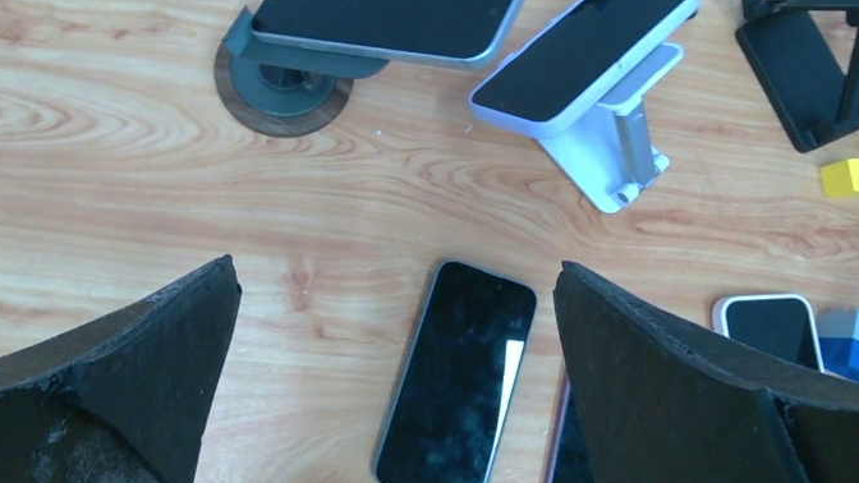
How far off are the gripper fingertips from the dark round phone stand at column 278, row 87?

25.1 cm

Does the end effector have to travel left to line up with the white stand at column 616, row 159?

no

Advance the TCP 30 cm along its approach direction: would it remain short of the white stand at column 616, row 159?

no

